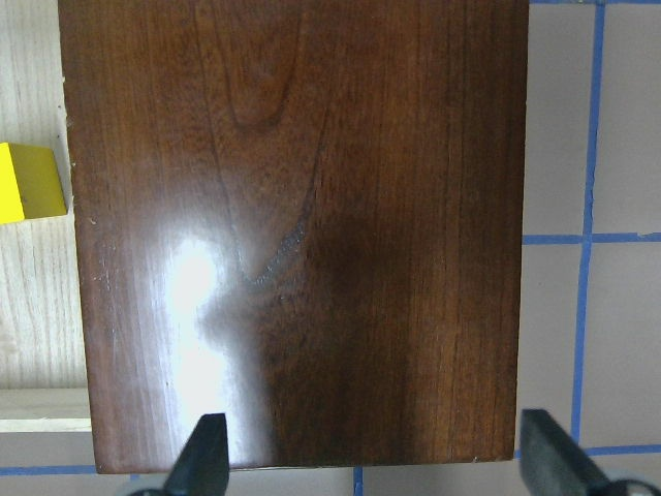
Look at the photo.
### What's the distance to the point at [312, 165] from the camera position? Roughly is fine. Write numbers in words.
Twenty-seven centimetres

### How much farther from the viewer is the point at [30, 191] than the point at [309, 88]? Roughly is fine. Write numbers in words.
Five centimetres

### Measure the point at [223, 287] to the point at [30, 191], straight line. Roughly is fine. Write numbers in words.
Sixteen centimetres

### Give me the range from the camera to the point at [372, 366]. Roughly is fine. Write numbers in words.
Twenty-nine centimetres

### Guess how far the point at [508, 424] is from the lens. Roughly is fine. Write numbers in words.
Thirty centimetres

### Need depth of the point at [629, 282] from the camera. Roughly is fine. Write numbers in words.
Fifty-two centimetres

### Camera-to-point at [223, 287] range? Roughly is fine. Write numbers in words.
Twenty-eight centimetres

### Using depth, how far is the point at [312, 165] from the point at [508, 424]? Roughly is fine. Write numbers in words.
Twenty centimetres

